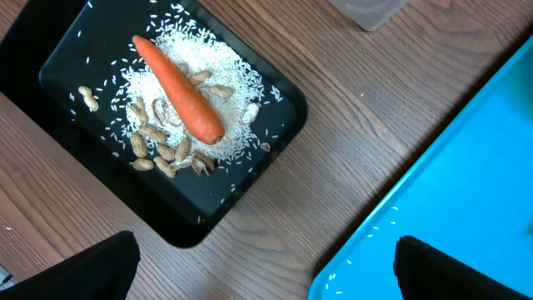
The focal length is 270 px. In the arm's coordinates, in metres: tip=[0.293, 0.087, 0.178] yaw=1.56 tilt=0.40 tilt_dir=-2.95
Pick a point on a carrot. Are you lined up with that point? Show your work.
Carrot: at (202, 122)
Going straight down, the gripper lands at: (282, 173)
Error right in the picture: about -0.069 m
Error up in the picture: about 0.049 m
Picture right, in the arm's axes = (cos(yaw), sin(yaw)) = (cos(1.56), sin(1.56)) = (0.011, 1.000)
Picture up, in the arm's axes = (-sin(yaw), cos(yaw)) = (-1.000, 0.011)
Move = error right * picture right + error up * picture up = -0.069 * (0.011, 1.000) + 0.049 * (-1.000, 0.011) = (-0.050, -0.068) m
Target = tip + move = (0.293, 0.087) + (-0.050, -0.068) = (0.243, 0.019) m
Distance to move = sqrt((-0.050)^2 + (-0.068)^2) = 0.084 m
Lined up (within 0.02 m)? 0.084 >= 0.02, so no
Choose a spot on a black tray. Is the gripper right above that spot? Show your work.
Black tray: at (45, 69)
Going straight down, the gripper lands at: (282, 173)
Error right in the picture: about -0.255 m
Error up in the picture: about 0.107 m
Picture right, in the arm's axes = (cos(yaw), sin(yaw)) = (cos(1.56), sin(1.56)) = (0.011, 1.000)
Picture up, in the arm's axes = (-sin(yaw), cos(yaw)) = (-1.000, 0.011)
Move = error right * picture right + error up * picture up = -0.255 * (0.011, 1.000) + 0.107 * (-1.000, 0.011) = (-0.110, -0.254) m
Target = tip + move = (0.293, 0.087) + (-0.110, -0.254) = (0.183, -0.167) m
Distance to move = sqrt((-0.110)^2 + (-0.254)^2) = 0.277 m
Lined up (within 0.02 m)? 0.277 >= 0.02, so no
